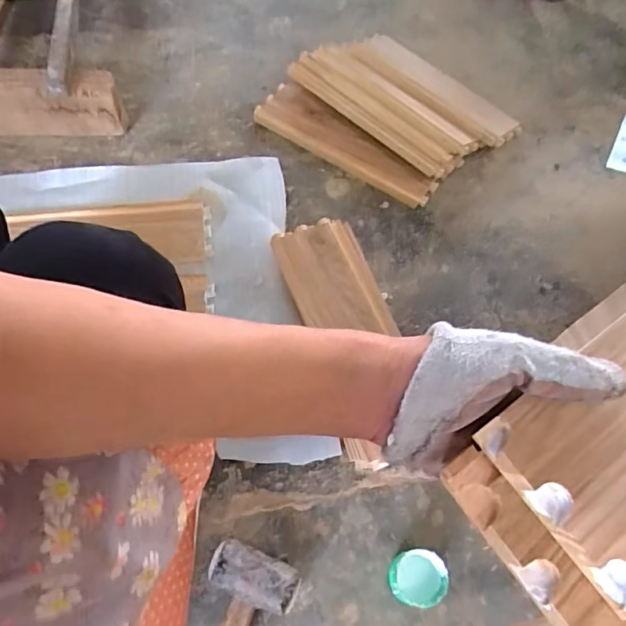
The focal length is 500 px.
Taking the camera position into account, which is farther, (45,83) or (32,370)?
(45,83)

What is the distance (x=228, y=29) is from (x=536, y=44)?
2.356 feet

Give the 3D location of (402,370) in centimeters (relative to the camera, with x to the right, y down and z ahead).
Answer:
(4.5, 2.9, 25.1)

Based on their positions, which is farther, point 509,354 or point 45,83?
point 45,83

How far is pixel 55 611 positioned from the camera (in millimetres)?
261

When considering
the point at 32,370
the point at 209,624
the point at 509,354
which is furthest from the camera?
the point at 209,624

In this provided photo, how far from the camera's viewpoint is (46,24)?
1054mm

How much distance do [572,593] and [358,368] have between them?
141mm

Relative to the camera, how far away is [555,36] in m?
1.20

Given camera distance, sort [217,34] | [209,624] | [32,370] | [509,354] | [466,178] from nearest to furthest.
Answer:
[32,370] → [509,354] → [209,624] → [466,178] → [217,34]

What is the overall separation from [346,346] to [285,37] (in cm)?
104.6

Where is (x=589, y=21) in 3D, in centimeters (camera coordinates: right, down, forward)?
(66.1, -69.7, 120.5)

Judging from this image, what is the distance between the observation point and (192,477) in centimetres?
34.0

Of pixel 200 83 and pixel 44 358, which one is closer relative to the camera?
pixel 44 358

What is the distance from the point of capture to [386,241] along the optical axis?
0.89 meters

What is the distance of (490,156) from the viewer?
1.01 metres

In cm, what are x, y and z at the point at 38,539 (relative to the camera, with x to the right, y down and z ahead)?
(-13.8, 11.4, 25.3)

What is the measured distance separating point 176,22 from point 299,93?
1.249 feet

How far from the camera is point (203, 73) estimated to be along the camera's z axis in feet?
3.61

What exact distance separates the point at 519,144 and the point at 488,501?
949 millimetres

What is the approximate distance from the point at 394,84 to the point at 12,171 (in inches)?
29.16

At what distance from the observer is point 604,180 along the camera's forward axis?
3.100 ft

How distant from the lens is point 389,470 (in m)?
0.72
